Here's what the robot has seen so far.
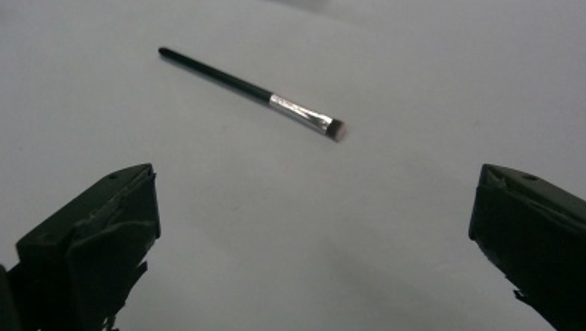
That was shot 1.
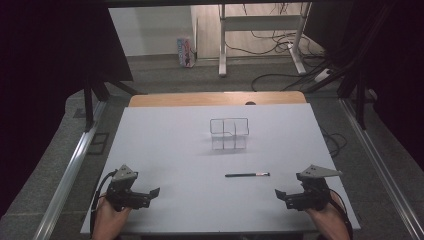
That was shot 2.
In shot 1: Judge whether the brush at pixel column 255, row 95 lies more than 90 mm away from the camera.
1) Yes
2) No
1
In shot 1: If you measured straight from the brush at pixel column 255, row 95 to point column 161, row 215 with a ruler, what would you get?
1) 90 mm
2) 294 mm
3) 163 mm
1
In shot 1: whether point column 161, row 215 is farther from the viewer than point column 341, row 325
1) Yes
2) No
1
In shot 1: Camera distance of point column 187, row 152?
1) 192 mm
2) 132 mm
1
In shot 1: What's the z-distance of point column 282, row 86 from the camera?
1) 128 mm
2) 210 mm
2
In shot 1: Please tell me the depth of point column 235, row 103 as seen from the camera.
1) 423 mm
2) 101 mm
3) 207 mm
3
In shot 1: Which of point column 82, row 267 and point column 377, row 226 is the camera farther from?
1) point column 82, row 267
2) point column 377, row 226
2
